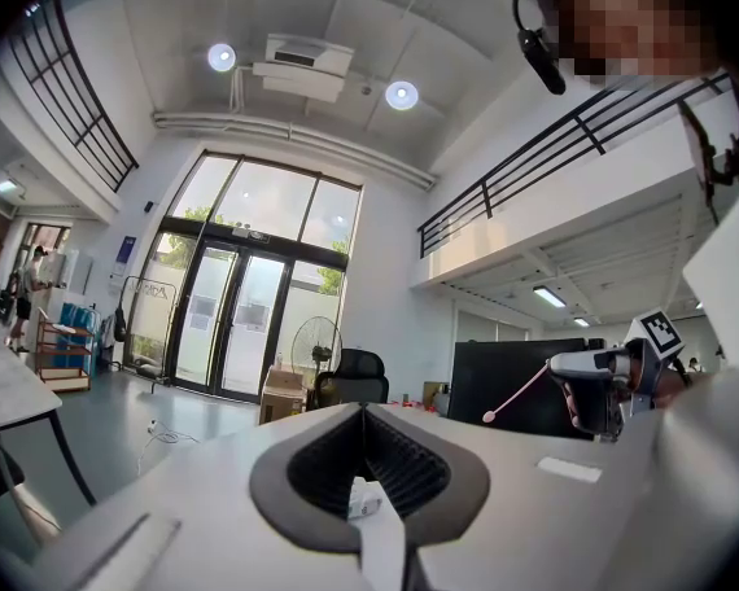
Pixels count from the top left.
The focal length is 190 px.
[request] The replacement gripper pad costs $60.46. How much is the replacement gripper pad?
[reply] $60.46
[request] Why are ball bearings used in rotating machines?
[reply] They reduce friction between moving parts so that they turn smoothly.
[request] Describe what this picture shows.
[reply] A wide-angle view over a pale tabletop shows dark gripper jaws in front, a gripping device holding a thin pink stick on the right, and a large room with tall glass doors and a railed upper level behind.
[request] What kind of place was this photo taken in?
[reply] A high-ceilinged indoor workspace
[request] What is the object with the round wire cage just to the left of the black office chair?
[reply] It is an electric fan.
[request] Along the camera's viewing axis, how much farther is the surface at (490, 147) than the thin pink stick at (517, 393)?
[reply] 2.24 m
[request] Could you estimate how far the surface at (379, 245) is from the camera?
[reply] 3.59 m
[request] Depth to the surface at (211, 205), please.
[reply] 2.77 m
